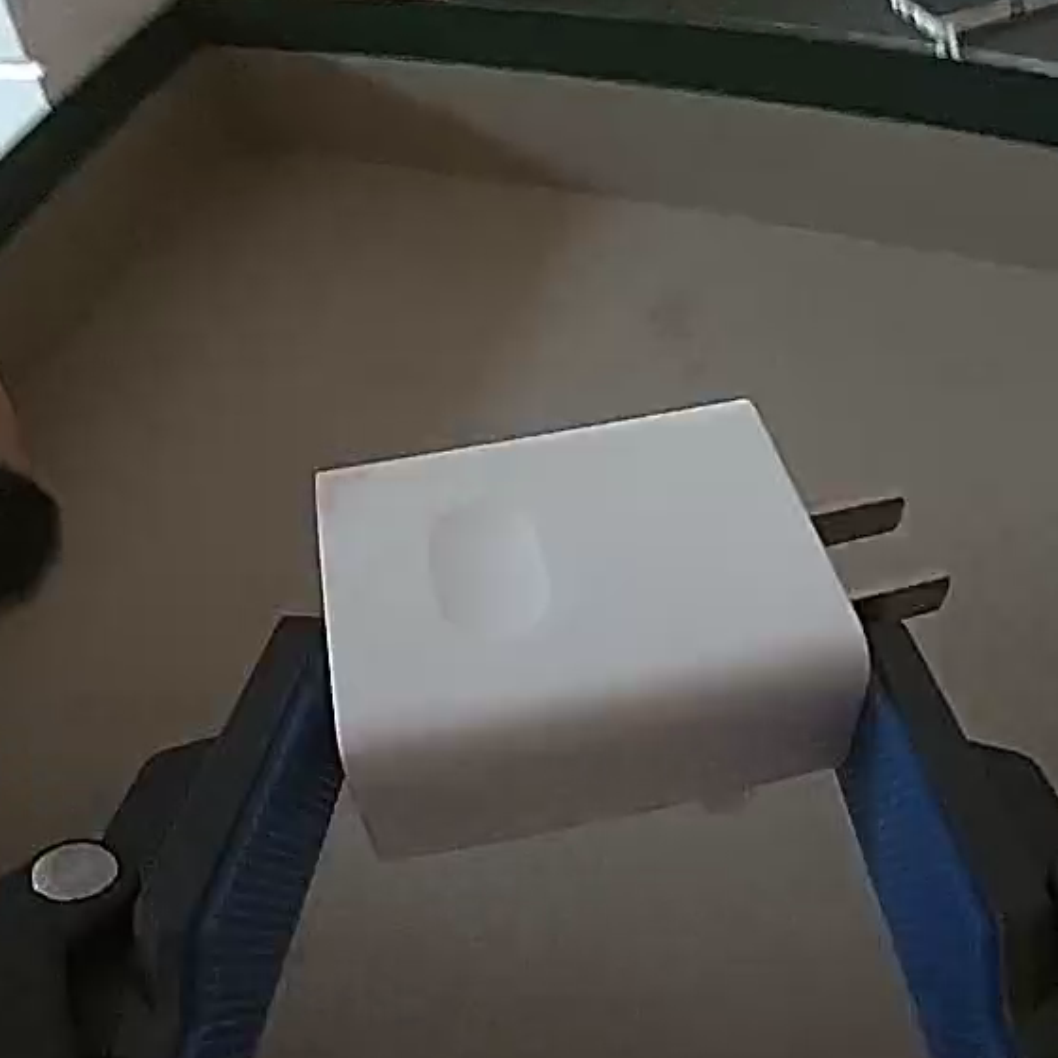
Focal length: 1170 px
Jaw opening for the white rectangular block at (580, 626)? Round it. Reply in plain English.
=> Just about 5 cm.
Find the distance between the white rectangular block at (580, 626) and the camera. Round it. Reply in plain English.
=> 10 cm, roughly.
